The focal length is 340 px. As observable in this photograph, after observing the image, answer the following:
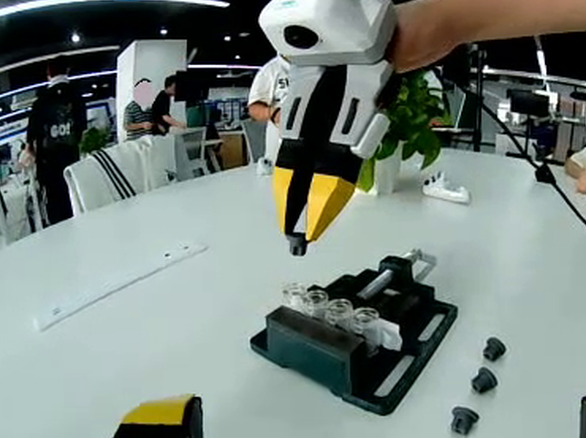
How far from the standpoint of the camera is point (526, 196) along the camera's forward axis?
72.2 centimetres

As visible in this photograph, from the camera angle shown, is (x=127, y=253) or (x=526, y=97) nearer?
(x=127, y=253)

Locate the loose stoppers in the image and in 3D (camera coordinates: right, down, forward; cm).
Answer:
(482, 380), at (13.0, 11.5, 18.9)

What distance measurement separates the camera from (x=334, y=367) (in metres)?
0.209

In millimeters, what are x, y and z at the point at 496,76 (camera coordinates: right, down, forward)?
(3335, -2656, 4687)

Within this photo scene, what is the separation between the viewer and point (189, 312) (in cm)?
34.4

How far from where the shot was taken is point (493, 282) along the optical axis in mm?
338

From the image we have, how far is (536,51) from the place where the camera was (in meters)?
4.073

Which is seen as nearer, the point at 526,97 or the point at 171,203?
the point at 171,203

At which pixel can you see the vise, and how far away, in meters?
(355, 339), 0.210 meters

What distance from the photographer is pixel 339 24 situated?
0.171 m

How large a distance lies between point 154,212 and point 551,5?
82.7 centimetres

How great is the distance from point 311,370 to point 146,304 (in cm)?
23.8

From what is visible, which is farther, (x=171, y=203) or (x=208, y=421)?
(x=171, y=203)

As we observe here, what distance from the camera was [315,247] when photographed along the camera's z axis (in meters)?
0.485

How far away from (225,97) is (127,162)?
5.827 meters

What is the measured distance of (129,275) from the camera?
1.460ft

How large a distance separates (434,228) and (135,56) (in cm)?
600.3

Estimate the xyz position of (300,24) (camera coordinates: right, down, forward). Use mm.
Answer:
(-3, -116, 176)
